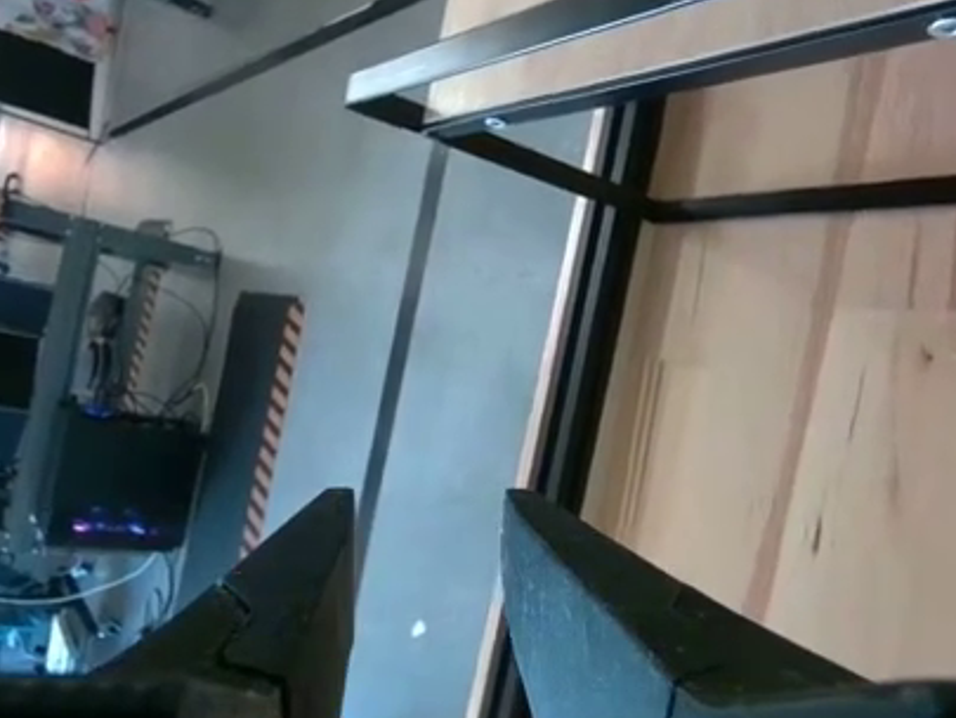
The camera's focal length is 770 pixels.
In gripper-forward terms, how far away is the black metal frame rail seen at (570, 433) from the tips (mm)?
240
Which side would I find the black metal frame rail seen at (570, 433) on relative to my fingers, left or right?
right
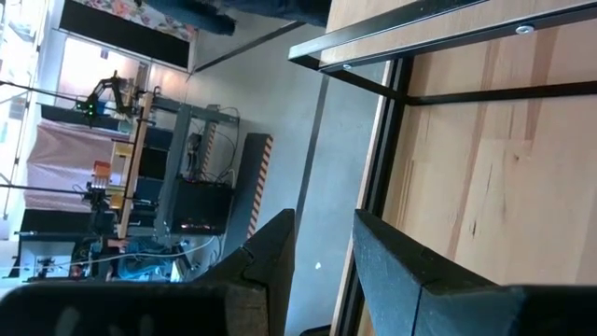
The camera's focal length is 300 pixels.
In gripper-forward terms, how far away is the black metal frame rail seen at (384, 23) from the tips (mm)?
94
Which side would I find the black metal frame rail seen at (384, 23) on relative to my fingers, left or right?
right
